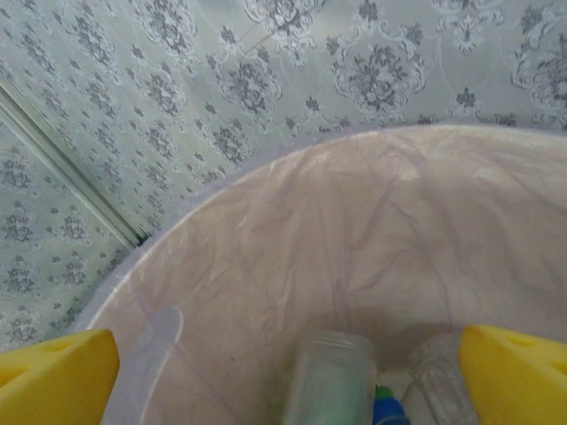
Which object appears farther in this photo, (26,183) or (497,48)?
(26,183)

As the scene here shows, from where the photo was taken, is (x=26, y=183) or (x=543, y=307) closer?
(x=543, y=307)

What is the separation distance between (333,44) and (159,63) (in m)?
0.183

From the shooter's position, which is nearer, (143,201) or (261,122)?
(261,122)

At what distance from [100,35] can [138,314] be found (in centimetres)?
30.1

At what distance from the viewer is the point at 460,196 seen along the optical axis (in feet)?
0.658

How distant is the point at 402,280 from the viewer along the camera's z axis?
0.276 meters

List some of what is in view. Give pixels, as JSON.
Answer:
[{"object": "greenish bottle", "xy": [331, 381]}]

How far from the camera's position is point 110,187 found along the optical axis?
2.033 ft

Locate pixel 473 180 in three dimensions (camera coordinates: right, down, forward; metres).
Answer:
(0.104, -0.018, 0.189)

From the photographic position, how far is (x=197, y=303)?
21.2cm

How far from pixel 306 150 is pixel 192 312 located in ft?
0.395

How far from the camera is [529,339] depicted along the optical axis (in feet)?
0.262

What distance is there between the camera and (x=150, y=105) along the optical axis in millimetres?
389

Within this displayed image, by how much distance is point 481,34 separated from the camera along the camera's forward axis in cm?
19.9

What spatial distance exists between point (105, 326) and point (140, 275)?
1.17 inches

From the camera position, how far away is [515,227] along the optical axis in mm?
191

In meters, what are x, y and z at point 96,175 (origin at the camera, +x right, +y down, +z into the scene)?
(-0.334, -0.066, 0.610)
